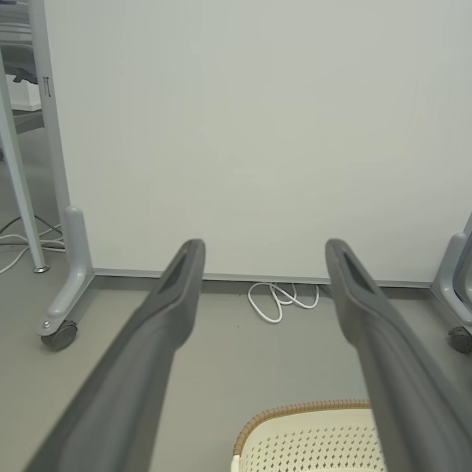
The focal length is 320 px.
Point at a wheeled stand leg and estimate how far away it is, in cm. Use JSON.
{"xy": [55, 328], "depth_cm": 64.4}
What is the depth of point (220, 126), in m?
0.666
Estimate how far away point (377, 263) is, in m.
0.868
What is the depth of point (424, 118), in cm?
69.4
